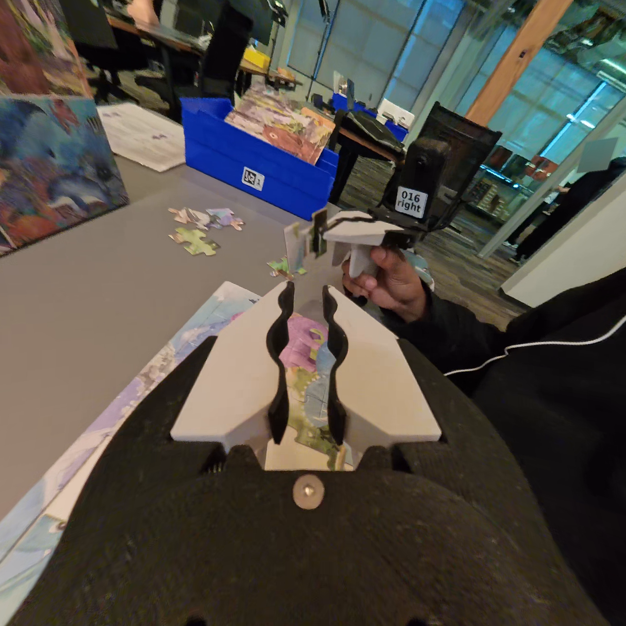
In three-dimensional space, how far apart are the spot at pixel (330,361) and the spot at pixel (457,60)? Tell me briefly.
About 642.0 cm.
How far off is the spot at pixel (75,7) from whoever took this picture? Answer in a sentence.
It's roughly 28.8 cm from the lens.
Which is farther from the spot the photo was taken from, the spot at pixel (452,8) or the spot at pixel (435,475)? Answer in a sentence.
The spot at pixel (452,8), it's more distant.
which is nearer, the spot at pixel (457,60) or the spot at pixel (330,361)
Answer in a sentence.
That would be the spot at pixel (330,361).
In the actual world, the spot at pixel (452,8) is how far from the spot at pixel (75,7)? Tell me briefly.
~684.8 cm
which is nearer, the spot at pixel (411,298) or the spot at pixel (518,56)
Answer in a sentence.
It looks like the spot at pixel (411,298) is nearer.
Could you work out the distance between the spot at pixel (411,298) and the spot at pixel (435,475)? Tell me briefly.
Somewhere around 30.5 cm.
